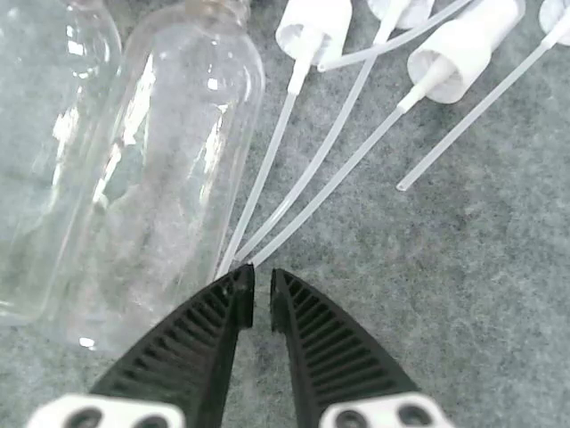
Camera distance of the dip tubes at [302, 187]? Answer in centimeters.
It's about 14.1cm away.
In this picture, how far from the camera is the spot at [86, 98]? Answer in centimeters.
Its depth is about 13.8cm.
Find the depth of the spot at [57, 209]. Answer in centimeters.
I'd estimate 13.4cm.
